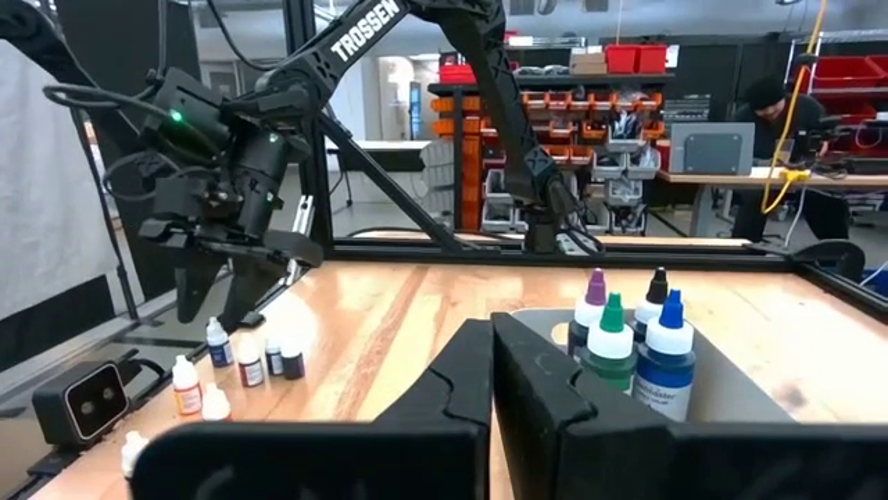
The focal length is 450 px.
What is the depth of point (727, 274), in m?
0.648
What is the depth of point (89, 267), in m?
2.099
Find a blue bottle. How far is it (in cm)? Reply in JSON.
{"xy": [668, 360], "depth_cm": 27.7}
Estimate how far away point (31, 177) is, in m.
1.831
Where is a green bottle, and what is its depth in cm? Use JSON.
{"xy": [608, 359], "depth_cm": 27.7}
